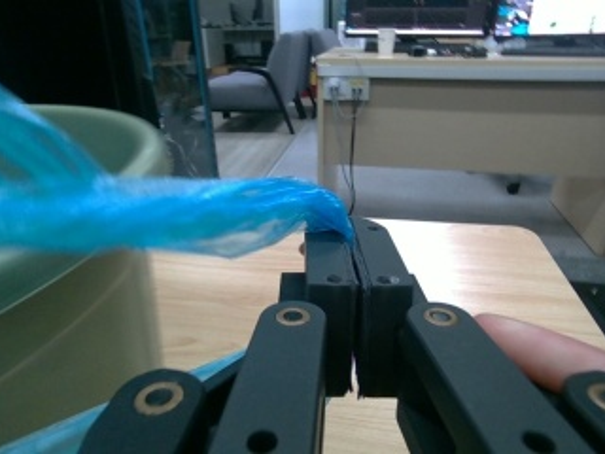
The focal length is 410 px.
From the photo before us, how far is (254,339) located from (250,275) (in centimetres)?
36.2

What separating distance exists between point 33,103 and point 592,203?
2.186 metres

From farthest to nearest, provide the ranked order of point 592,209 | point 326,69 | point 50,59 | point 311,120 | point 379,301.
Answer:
1. point 311,120
2. point 592,209
3. point 326,69
4. point 50,59
5. point 379,301

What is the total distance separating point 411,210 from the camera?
2.043 metres

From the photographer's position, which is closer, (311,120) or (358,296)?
(358,296)

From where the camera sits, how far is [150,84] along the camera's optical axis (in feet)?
4.840

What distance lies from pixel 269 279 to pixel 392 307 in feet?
1.127

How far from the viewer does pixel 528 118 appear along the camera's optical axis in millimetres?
1483

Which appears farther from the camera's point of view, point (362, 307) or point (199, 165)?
point (199, 165)

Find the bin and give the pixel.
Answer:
[25, 313]

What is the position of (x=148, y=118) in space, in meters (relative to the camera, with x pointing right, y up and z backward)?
(-0.558, 0.395, -1.495)

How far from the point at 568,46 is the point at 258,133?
2259 millimetres

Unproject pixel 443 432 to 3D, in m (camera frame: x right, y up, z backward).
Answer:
(0.023, -0.033, -0.065)

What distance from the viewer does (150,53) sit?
1534 millimetres

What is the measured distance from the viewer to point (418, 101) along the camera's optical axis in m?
1.508

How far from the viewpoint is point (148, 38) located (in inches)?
59.29

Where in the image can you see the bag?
(101, 212)

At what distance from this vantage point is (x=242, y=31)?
4.749 metres

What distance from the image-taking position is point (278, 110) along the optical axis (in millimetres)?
3338
